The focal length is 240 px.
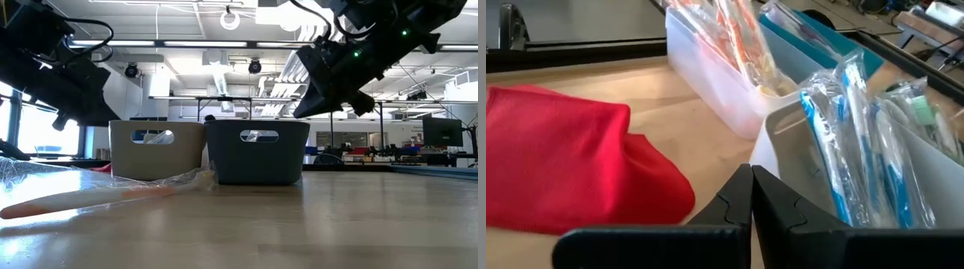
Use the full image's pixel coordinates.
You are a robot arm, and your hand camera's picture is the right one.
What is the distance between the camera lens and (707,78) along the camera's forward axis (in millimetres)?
271

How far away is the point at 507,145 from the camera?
178mm

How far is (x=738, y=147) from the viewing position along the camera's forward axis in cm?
26.0

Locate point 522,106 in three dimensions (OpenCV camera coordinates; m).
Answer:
(-0.167, -0.025, 0.195)

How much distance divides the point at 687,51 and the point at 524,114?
16.7 centimetres

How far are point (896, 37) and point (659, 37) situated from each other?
167.3cm

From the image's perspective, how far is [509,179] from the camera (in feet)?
0.540

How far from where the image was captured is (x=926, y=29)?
136.2 cm

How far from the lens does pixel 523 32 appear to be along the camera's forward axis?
26.2 cm

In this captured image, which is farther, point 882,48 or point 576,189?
point 882,48

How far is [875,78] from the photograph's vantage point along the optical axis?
0.526 metres

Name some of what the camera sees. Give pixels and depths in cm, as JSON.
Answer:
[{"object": "red cloth", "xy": [569, 168], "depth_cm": 17.7}]

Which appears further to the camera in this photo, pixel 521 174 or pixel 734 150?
pixel 734 150

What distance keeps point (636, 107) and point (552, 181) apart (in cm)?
11.0

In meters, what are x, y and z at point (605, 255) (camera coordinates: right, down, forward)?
(-0.018, 0.017, 0.035)

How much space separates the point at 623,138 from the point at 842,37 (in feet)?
1.262

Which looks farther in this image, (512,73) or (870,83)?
(870,83)

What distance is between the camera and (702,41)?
0.258m
